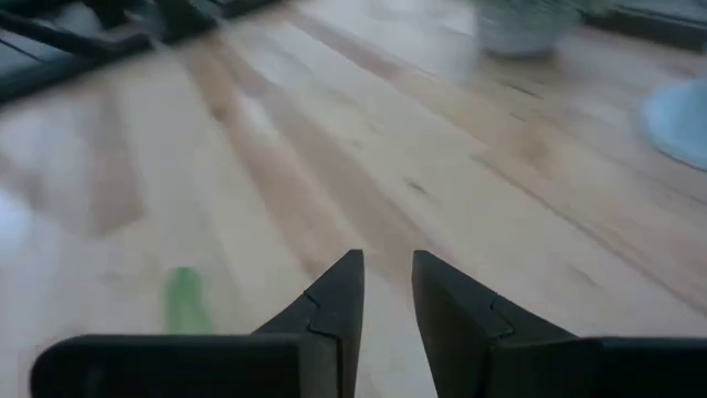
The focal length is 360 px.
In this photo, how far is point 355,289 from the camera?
79 millimetres

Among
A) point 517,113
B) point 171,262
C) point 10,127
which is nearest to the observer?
point 171,262

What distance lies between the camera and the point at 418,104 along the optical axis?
1.134 ft

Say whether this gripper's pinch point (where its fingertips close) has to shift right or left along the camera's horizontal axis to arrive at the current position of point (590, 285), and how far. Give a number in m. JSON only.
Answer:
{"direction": "right", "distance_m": 0.120}

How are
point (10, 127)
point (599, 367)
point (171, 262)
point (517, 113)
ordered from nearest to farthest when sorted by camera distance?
1. point (599, 367)
2. point (171, 262)
3. point (517, 113)
4. point (10, 127)

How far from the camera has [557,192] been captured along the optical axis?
0.245 metres

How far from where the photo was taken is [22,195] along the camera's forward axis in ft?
1.162

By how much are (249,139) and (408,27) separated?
0.271 m

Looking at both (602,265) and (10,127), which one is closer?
(602,265)

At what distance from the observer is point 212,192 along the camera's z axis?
1.007 feet

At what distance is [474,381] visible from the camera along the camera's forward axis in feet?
0.214

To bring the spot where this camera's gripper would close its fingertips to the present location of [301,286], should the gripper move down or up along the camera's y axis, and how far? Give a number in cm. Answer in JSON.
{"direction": "down", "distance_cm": 3.6}

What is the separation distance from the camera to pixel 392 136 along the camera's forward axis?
12.54 inches

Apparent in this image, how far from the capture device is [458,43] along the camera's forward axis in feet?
1.368

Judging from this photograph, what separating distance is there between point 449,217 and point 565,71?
8.51 inches

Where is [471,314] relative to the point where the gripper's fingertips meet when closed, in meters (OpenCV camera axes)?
(0.011, 0.002, -0.043)

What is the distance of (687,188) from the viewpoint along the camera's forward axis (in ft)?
0.755

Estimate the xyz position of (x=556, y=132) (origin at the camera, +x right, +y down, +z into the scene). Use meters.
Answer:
(0.161, -0.056, 0.287)

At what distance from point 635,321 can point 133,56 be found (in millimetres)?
702

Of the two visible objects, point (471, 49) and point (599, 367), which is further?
point (471, 49)

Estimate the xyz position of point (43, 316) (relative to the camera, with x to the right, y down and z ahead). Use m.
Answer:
(-0.216, 0.080, 0.246)

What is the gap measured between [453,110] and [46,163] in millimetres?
434

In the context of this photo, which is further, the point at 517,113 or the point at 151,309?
the point at 517,113

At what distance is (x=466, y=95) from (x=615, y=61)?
14.7 cm

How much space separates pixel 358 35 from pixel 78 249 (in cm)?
39.6

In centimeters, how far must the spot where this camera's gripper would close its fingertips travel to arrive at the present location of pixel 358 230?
14.3

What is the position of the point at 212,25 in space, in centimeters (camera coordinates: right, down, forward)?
(-23.8, -29.3, 59.6)
